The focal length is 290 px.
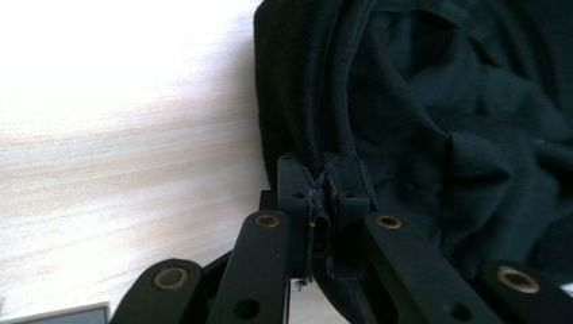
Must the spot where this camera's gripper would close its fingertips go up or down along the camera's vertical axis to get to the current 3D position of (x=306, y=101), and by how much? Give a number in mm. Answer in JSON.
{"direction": "up", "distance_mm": 28}

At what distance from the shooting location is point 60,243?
130 millimetres

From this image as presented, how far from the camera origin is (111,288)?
13.8 centimetres

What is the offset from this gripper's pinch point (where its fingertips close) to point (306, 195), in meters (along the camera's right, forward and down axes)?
(-0.004, -0.029, 0.002)

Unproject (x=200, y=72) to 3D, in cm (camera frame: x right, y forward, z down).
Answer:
(-4.5, 15.3, -4.7)

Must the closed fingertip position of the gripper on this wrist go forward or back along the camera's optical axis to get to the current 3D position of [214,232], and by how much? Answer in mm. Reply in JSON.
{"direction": "forward", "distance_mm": 42}

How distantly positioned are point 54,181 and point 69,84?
4.4cm

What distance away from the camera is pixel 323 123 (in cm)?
10.9

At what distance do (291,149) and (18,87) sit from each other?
0.395 feet

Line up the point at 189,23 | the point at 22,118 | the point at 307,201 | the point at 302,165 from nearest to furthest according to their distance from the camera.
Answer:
the point at 307,201
the point at 302,165
the point at 22,118
the point at 189,23

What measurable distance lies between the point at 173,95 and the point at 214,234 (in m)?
0.075

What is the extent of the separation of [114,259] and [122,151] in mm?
51

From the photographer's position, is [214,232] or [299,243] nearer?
[299,243]

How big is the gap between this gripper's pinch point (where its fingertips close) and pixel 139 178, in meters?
0.086

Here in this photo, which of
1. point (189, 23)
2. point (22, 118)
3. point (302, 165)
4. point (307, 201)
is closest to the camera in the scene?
point (307, 201)

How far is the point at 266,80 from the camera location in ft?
0.383

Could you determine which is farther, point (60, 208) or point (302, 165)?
point (60, 208)

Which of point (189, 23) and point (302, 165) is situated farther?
point (189, 23)

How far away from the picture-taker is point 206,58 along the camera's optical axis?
154 mm

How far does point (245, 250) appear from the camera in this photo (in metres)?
0.063

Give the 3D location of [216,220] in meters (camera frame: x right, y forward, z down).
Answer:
(-0.037, 0.156, 0.031)

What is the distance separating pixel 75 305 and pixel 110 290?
0.049ft

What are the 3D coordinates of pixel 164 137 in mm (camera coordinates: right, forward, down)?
(-61, 147, -13)

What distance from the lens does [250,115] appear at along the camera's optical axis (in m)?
0.163

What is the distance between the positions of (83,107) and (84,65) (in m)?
0.019

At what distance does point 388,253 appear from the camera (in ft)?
0.204

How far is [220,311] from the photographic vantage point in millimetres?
49
